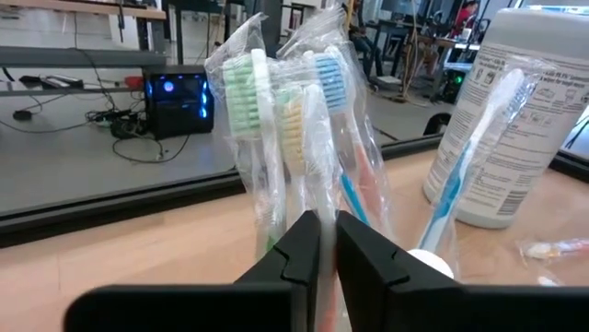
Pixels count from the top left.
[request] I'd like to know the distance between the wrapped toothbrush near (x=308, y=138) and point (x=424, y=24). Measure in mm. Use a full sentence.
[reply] The distance of the wrapped toothbrush near (x=308, y=138) from point (x=424, y=24) is about 4899 millimetres.
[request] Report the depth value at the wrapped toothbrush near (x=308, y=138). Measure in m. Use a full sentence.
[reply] The wrapped toothbrush near (x=308, y=138) sits 0.109 metres from the camera.
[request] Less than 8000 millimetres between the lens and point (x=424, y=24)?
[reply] yes
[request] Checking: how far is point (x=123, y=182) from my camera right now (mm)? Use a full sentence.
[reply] Point (x=123, y=182) has a depth from the camera of 1712 millimetres.
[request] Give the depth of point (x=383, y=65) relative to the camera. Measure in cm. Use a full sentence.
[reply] The range from the camera to point (x=383, y=65) is 472.8 centimetres.
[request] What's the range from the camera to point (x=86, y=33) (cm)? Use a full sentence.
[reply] In camera coordinates, point (x=86, y=33) has a depth of 265.3 centimetres.
